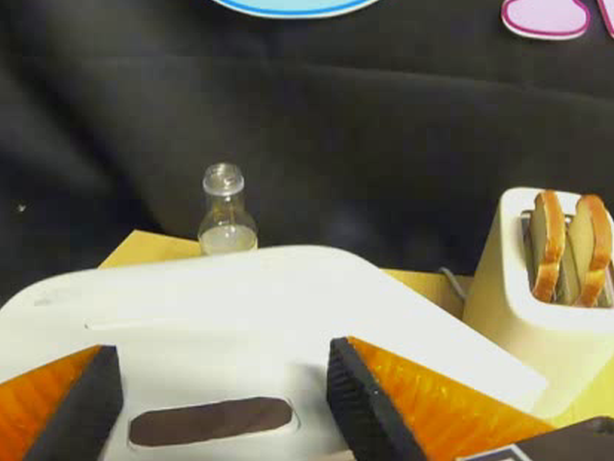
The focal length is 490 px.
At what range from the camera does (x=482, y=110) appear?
52.2 cm

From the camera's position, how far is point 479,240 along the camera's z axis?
62.5 centimetres

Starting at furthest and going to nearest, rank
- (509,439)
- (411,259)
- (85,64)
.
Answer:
(411,259), (85,64), (509,439)

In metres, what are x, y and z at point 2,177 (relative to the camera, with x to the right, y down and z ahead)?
(-0.492, -0.082, 0.658)

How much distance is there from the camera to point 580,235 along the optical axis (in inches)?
14.04

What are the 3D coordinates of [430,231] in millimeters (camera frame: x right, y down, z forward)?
(165, 5, 623)

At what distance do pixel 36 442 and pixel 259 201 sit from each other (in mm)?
546

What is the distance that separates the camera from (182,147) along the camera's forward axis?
59.0cm

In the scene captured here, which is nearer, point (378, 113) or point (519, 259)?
point (519, 259)

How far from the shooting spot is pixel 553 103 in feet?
1.654

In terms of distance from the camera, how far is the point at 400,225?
0.622m

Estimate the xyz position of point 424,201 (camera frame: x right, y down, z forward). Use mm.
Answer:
(151, -38, 599)

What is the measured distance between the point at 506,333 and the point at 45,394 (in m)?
0.331

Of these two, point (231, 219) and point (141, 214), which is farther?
point (141, 214)

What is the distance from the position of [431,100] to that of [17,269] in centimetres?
75.1

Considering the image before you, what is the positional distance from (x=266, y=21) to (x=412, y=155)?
249 millimetres

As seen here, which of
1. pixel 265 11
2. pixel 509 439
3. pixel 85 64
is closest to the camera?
pixel 509 439

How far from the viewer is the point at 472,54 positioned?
0.484 m

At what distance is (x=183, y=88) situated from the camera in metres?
0.543

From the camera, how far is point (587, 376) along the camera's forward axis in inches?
13.44

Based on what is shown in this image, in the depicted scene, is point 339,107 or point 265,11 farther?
point 339,107

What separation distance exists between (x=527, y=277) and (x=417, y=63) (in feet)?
0.962

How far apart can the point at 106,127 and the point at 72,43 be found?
0.138 m
